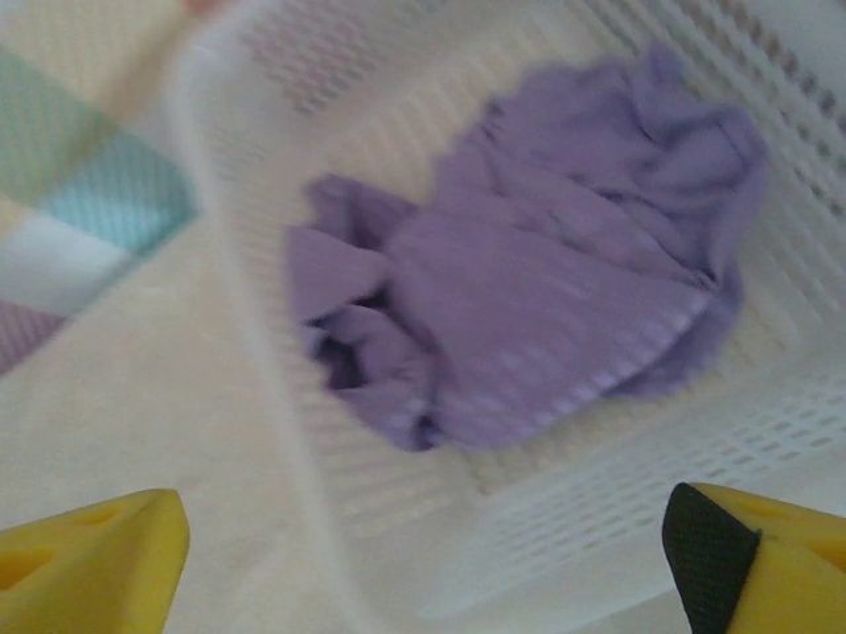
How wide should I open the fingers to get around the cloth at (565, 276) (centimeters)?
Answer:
~21.3 cm
